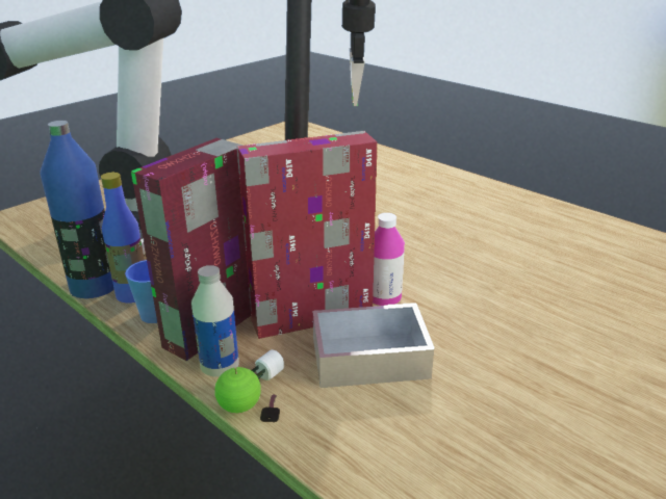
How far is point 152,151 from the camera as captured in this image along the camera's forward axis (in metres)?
1.331

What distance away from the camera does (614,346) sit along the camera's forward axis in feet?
3.338

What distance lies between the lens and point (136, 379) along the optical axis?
7.696 feet

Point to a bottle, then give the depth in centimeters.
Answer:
[387,262], 107.7 centimeters

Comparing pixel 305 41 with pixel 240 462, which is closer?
pixel 305 41

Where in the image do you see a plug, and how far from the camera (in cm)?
(269, 365), 93.4 cm

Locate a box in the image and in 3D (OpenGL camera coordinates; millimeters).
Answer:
(308,227), at (-37, 34, -971)

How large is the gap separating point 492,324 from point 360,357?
276 mm

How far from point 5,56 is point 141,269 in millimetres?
609

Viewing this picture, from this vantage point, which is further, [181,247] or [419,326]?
[419,326]

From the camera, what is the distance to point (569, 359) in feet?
3.252

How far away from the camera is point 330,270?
40.26 inches

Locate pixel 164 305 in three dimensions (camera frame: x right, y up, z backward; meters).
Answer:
(-0.253, -0.084, -0.961)

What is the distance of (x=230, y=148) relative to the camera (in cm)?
94.5

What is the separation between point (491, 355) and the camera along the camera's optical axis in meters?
1.001

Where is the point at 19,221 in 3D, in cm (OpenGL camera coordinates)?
(-69.4, 6.1, -141.4)

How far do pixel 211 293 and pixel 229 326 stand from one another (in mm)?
62

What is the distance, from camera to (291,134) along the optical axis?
3.773ft

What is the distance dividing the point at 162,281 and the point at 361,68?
69.7 centimetres

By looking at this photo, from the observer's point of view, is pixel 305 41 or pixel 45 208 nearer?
pixel 305 41
